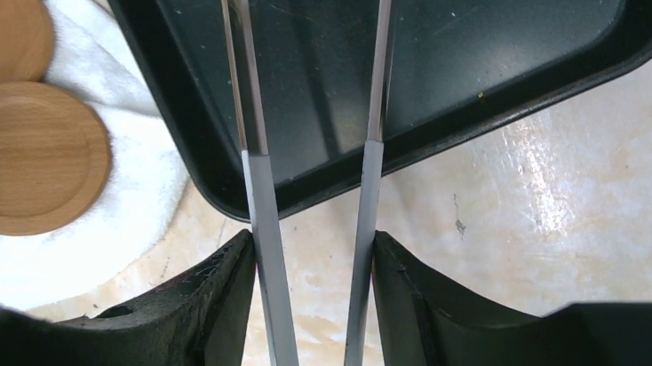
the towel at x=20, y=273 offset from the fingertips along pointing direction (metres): 0.035
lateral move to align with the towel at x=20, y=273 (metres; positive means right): -0.194
